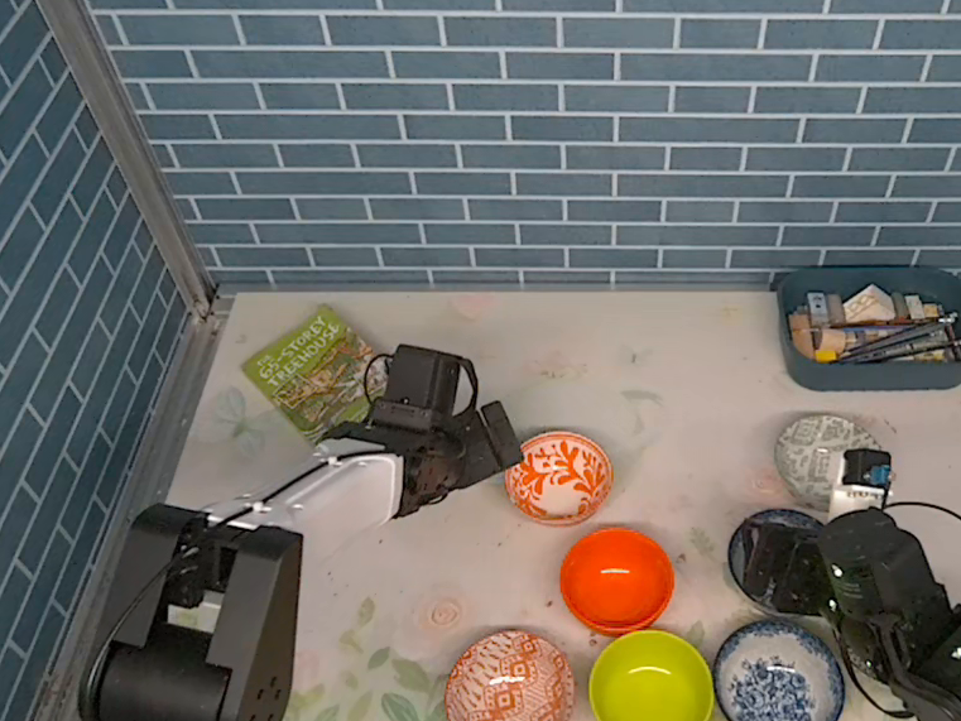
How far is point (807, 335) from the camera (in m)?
1.15
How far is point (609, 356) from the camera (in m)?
1.16
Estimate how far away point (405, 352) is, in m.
0.78
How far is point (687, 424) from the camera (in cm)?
109.8
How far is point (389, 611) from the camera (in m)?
0.94
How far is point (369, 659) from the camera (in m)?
0.91
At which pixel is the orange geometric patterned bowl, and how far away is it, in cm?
(510, 696), 87.9 cm
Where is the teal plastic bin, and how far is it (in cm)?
(847, 328), 116.3 cm
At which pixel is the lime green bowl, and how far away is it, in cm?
(650, 690), 88.4 cm
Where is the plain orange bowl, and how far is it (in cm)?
(616, 581), 93.1 cm
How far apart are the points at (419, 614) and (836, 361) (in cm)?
56.3
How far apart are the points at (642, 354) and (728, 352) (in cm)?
10.9
